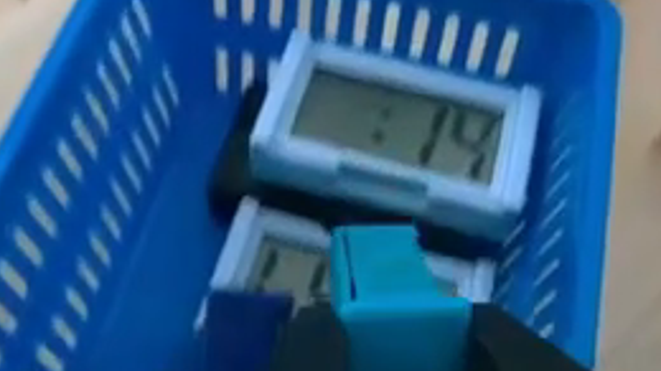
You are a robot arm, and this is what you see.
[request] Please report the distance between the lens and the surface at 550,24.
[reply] Along the camera's viewing axis, the surface at 550,24 is 18.5 cm out.
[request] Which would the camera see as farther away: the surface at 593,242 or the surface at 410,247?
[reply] Checking the surface at 593,242 against the surface at 410,247, the farther from the camera turns out to be the surface at 593,242.
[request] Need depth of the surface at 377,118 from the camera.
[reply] The z-distance from the camera to the surface at 377,118 is 19.3 cm.
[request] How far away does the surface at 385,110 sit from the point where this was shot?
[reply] Relative to the camera, the surface at 385,110 sits at a depth of 19.4 cm.
